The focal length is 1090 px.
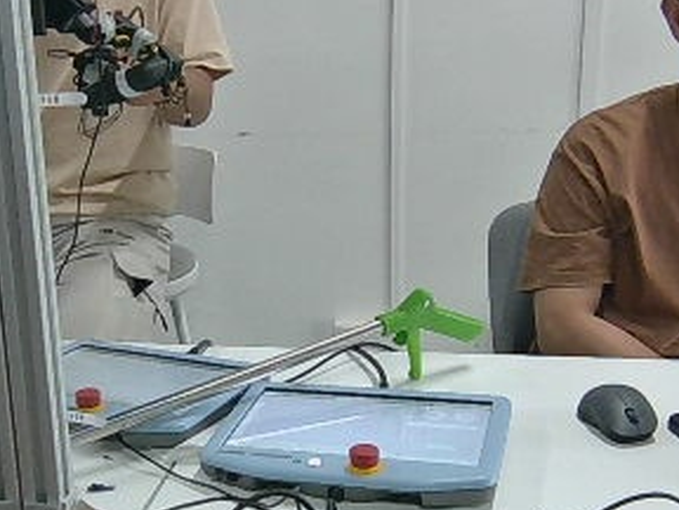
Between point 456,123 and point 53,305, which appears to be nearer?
point 53,305

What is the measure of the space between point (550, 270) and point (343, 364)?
397 mm

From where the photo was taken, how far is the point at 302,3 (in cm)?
255.9

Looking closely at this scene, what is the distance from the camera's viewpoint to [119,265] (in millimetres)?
1752

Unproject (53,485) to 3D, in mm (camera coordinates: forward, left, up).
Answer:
(762, 206, -165)

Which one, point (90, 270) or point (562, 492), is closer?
point (562, 492)

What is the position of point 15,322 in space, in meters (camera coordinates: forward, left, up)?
(0.731, 0.222, -0.046)

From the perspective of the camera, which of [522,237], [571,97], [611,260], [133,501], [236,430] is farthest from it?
[571,97]

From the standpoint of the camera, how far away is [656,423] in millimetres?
1190

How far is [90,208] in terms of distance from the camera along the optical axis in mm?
1830

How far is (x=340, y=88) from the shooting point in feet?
8.53

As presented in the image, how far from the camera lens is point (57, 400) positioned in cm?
75.6

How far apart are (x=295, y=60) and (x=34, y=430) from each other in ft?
6.33

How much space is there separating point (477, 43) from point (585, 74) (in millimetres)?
253

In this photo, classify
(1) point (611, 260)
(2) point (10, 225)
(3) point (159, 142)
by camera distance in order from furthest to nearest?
(3) point (159, 142) → (1) point (611, 260) → (2) point (10, 225)

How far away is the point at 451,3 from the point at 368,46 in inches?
8.08

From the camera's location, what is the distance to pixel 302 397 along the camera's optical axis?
123.0cm

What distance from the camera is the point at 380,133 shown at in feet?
8.60

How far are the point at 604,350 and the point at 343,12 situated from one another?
1285 millimetres

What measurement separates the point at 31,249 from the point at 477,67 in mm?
1969

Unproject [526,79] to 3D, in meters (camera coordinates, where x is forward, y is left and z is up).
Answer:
(2.568, -0.424, 0.398)

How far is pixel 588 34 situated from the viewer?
8.288 feet

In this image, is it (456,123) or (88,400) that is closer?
(88,400)
